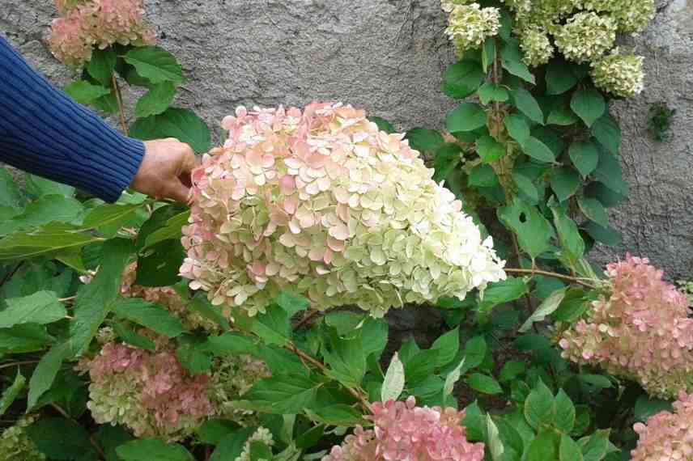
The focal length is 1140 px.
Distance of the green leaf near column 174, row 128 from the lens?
approximately 1.61 m
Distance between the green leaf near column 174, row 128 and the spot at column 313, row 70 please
approximately 0.23 m
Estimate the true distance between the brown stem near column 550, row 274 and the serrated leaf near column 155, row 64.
approximately 0.61 m
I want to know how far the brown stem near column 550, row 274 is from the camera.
approximately 1.33 m
